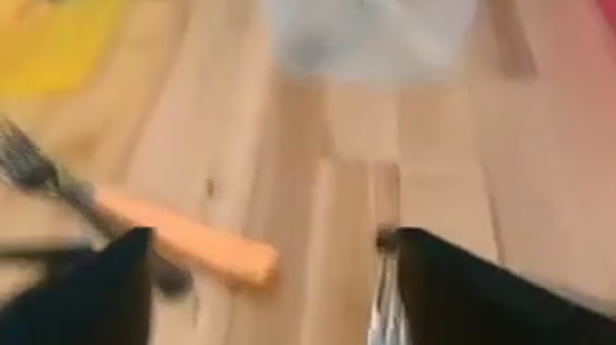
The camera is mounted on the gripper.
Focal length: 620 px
the dark fork @ column 25, row 168 distance along gripper axis	244 mm.
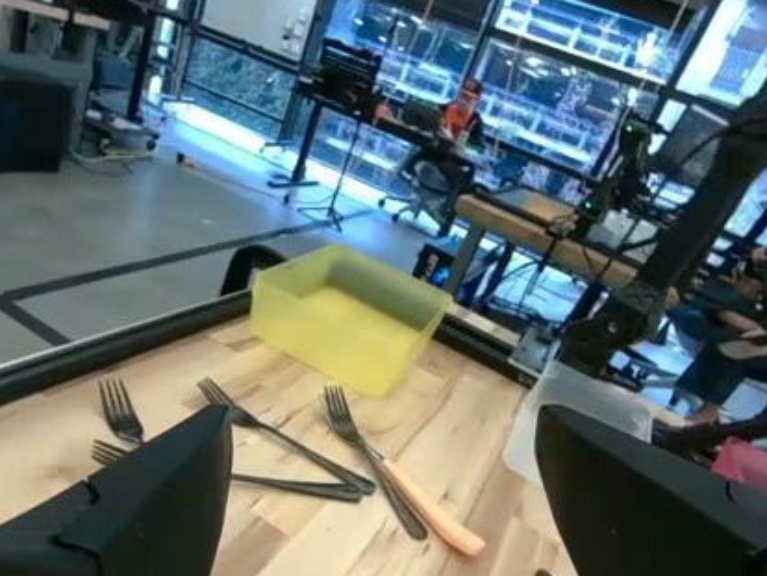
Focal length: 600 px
the orange handle @ column 458, row 536 distance along gripper axis	285 mm.
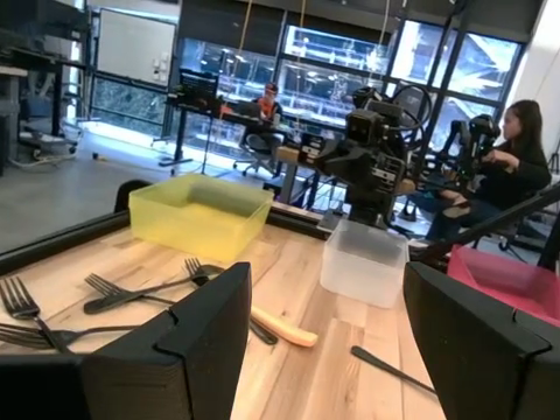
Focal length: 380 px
the dark fork @ column 23, row 309 distance along gripper axis	212 mm.
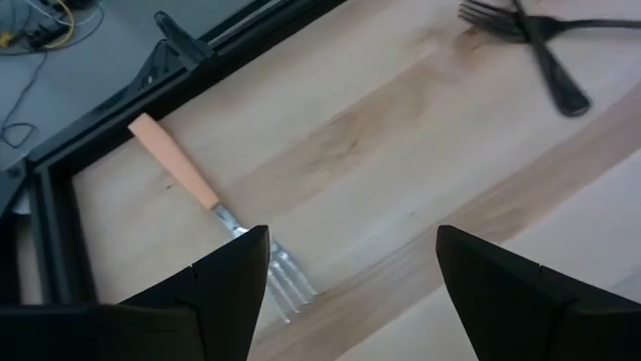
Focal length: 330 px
the orange-handled fork @ column 156, row 140 distance along gripper axis	149 mm.
